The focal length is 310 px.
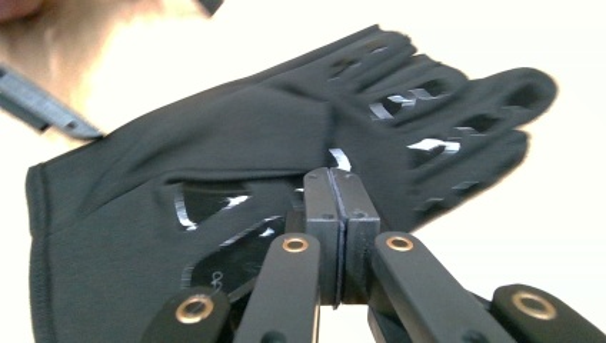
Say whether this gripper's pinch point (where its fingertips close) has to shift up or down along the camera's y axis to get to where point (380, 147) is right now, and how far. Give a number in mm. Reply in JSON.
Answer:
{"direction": "up", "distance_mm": 18}

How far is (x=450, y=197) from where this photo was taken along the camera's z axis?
110mm

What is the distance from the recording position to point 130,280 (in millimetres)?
102

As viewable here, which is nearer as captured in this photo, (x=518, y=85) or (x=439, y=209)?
(x=439, y=209)

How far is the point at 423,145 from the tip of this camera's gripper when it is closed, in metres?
0.04

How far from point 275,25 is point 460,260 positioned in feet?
0.49

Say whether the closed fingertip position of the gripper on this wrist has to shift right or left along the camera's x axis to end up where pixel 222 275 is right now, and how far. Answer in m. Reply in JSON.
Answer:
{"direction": "left", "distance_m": 0.035}

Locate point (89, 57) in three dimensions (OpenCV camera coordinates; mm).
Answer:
(-117, -63, 170)

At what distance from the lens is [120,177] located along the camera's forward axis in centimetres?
12.8

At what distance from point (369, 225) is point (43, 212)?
0.13 meters

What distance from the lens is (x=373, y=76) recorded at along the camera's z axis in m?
0.15

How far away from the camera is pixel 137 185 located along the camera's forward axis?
125mm

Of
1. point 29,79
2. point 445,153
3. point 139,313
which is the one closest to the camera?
point 139,313

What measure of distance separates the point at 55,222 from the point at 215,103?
79 millimetres

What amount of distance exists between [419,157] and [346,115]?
0.116 ft

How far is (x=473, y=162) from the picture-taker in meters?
0.12

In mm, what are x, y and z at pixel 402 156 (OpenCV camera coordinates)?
(39, -6, 120)

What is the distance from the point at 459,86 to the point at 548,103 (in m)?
0.04

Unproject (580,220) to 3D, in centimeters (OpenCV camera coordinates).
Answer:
(11.1, 1.9, 12.2)

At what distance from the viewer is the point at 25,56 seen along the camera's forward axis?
0.561 feet

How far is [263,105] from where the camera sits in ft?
0.45

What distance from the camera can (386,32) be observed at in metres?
0.16

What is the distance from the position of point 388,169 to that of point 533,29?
0.12m

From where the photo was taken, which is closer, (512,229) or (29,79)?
(512,229)

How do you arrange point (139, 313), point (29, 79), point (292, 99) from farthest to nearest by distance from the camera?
1. point (29, 79)
2. point (292, 99)
3. point (139, 313)

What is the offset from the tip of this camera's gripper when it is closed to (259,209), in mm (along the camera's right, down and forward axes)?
(-25, 5, 2)

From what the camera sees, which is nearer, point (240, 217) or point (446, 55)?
point (240, 217)
